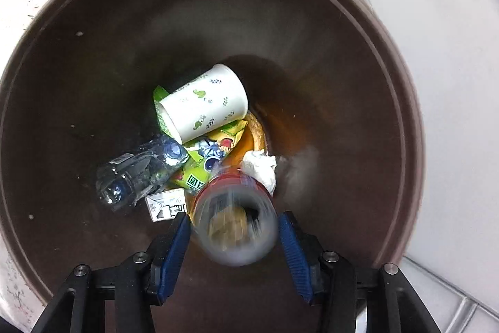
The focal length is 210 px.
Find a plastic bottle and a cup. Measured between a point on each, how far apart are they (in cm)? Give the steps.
Plastic bottle: at (137, 172), depth ≈ 21.1 cm
Cup: at (207, 102), depth ≈ 21.3 cm
Offset in the image plane ≈ 10.3 cm
Depth offset = 21.3 − 21.1 = 0.2 cm
Total distance = √(offset in the image plane² + depth offset²) = √(10.3² + 0.2²) = 10.3 cm
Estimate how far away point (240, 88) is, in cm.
21.8
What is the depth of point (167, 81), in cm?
21.8
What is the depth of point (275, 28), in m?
0.12
